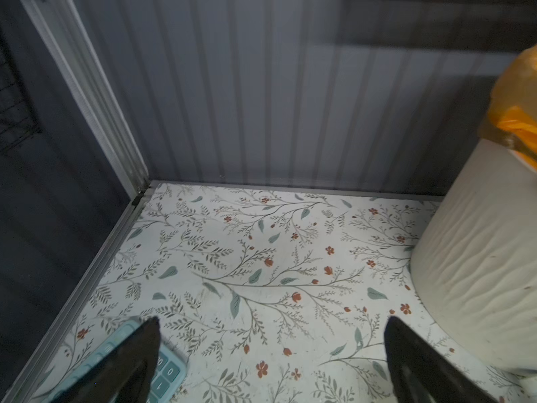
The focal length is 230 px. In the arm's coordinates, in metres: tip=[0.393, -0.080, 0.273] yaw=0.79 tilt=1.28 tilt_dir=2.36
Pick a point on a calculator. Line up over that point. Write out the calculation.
Calculator: pixel (167, 371)
Where the gripper would land: below the picture
Gap right in the picture ~ -0.127 m
Gap up in the picture ~ 0.039 m
Picture right, in the arm's axes = (cos(yaw), sin(yaw)) = (cos(0.79), sin(0.79)) = (0.704, 0.710)
Picture up, in the arm's axes = (-sin(yaw), cos(yaw)) = (-0.710, 0.704)
Move = gap right * picture right + gap up * picture up = -0.127 * (0.704, 0.710) + 0.039 * (-0.710, 0.704) = (-0.117, -0.063) m
New position = tip + move = (0.393, -0.080) + (-0.117, -0.063) = (0.276, -0.143) m
Distance to move = sqrt((-0.117)**2 + (-0.063)**2) = 0.133 m
Already lined up (within 0.02 m)? 0.133 >= 0.02, so no
